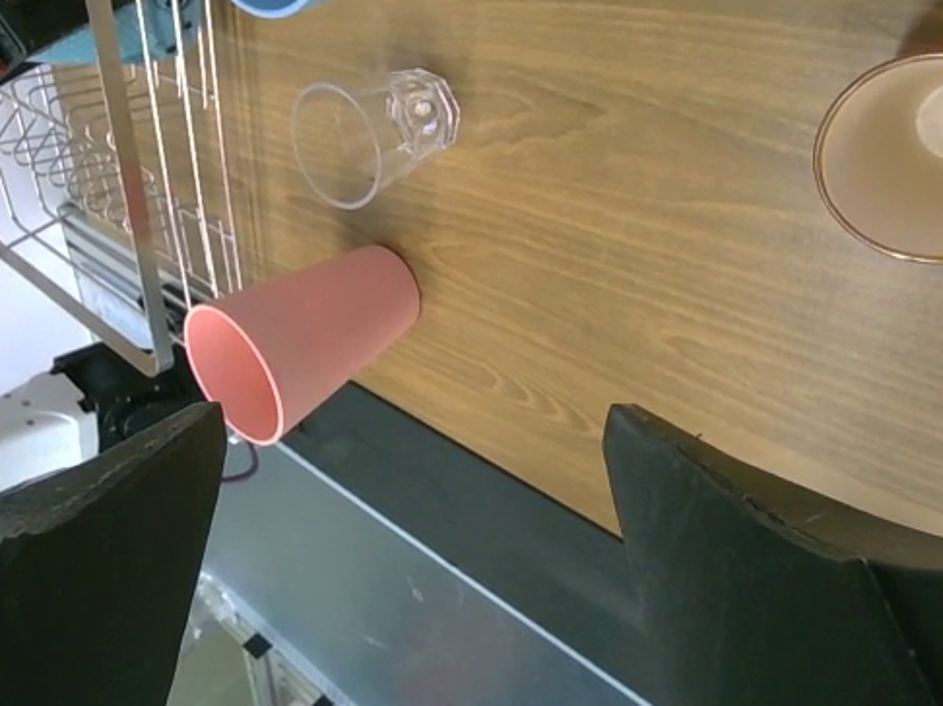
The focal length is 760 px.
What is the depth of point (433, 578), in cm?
61.4
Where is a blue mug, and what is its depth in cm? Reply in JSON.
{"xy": [72, 51], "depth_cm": 43.2}
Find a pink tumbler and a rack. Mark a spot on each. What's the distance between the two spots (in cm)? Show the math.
Pink tumbler: pixel (276, 346), depth ≈ 39.9 cm
Rack: pixel (117, 142), depth ≈ 44.2 cm
Difference in the image plane ≈ 15.4 cm
Depth difference = 44.2 - 39.9 = 4.3 cm
Distance = sqrt(difference in the image plane^2 + depth difference^2) = sqrt(15.4^2 + 4.3^2) = 16.0 cm
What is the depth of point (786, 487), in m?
0.094
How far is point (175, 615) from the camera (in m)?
0.117
